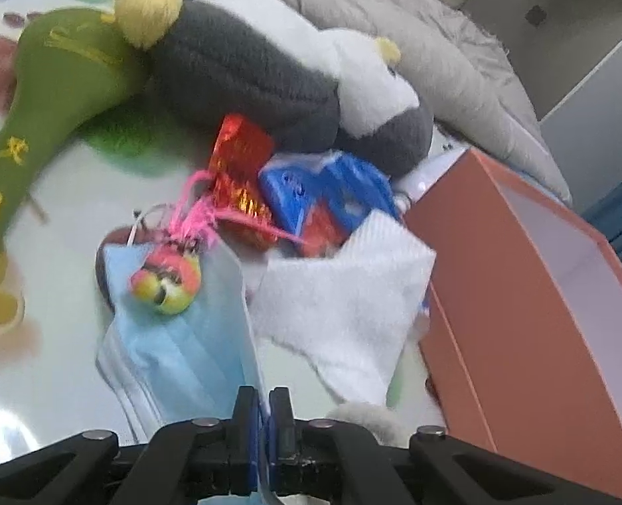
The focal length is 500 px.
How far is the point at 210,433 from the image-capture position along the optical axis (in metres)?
0.100

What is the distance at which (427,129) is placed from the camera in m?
0.449

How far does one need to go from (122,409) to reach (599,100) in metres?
2.257

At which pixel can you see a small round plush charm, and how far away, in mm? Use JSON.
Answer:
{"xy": [166, 281], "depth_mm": 227}

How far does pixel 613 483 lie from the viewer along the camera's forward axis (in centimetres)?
23.0

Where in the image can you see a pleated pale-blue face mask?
[186, 358]

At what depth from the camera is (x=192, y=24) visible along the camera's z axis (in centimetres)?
29.7

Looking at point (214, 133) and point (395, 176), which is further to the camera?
point (395, 176)

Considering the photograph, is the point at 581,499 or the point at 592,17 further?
the point at 592,17

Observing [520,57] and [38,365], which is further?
[520,57]

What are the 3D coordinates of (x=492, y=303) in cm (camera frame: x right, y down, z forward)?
(13.1, 3.5, 34.0)

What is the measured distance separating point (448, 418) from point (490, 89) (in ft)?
2.178

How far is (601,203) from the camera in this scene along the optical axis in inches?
92.04

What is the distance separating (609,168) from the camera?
2168mm

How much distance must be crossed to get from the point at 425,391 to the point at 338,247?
125 mm

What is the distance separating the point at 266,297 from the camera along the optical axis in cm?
29.2

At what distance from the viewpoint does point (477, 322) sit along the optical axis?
34.5 centimetres

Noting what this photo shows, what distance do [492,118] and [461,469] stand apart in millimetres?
824

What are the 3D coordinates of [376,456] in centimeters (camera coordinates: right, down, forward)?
(1.3, 3.9, 9.0)
